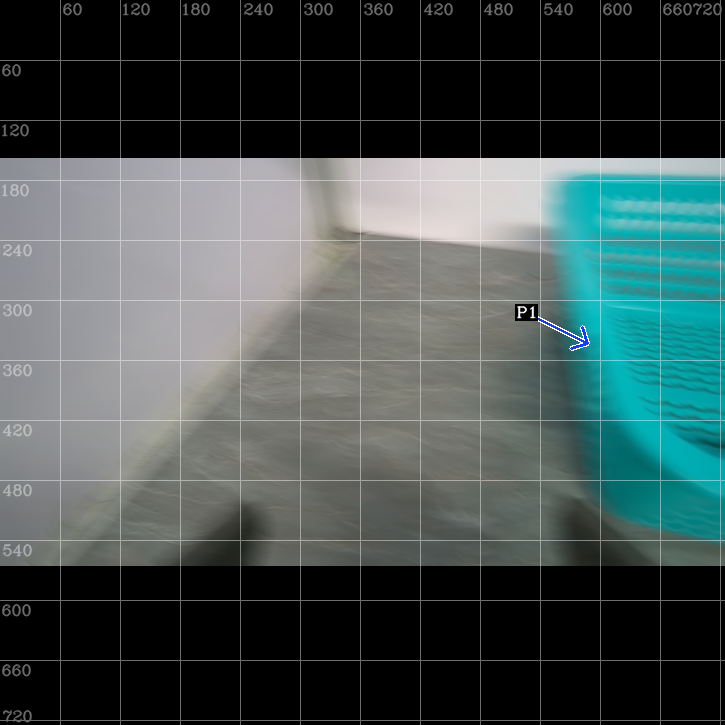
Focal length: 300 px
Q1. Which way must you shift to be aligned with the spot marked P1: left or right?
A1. Right.

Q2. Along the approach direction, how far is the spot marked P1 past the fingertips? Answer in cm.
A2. Around 5.5 cm.

